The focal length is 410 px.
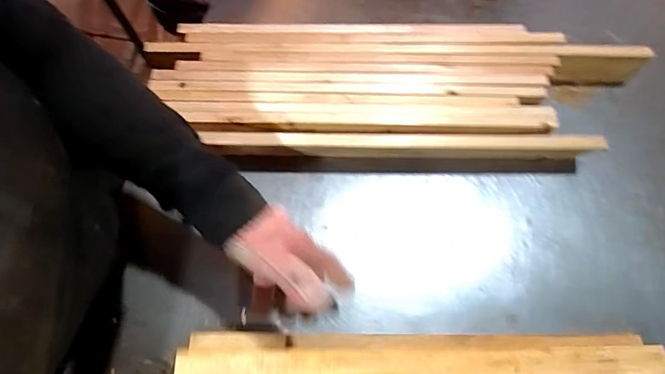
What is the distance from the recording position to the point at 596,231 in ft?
1.675

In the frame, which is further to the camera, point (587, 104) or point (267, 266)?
point (587, 104)

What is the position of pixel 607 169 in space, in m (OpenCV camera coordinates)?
(0.363, -0.023, 0.535)

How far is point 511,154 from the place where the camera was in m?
0.531

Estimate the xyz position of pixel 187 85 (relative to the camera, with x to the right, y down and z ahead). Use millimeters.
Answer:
(-181, -127, 508)

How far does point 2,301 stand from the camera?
6.76 inches

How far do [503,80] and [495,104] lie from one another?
3.7cm

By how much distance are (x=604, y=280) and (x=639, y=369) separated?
0.357 ft

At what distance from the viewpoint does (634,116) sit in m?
0.554

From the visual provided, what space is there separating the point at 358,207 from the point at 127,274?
0.286m

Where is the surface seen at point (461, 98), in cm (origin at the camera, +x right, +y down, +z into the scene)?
(16.0, -10.9, 50.3)

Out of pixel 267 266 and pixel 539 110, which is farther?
pixel 539 110

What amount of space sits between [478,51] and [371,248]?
0.290 meters

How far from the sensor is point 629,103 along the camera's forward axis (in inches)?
21.97

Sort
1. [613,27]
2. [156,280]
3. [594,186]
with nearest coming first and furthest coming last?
[156,280]
[594,186]
[613,27]

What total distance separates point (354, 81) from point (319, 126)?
0.246 ft

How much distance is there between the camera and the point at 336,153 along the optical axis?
1.747ft

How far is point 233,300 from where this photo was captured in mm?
469

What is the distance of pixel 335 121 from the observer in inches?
19.46

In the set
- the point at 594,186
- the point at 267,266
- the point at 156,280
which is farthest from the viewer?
the point at 594,186

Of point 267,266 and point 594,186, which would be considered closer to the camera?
point 267,266

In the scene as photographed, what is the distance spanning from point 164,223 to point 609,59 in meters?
0.606

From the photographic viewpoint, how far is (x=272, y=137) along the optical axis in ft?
1.575
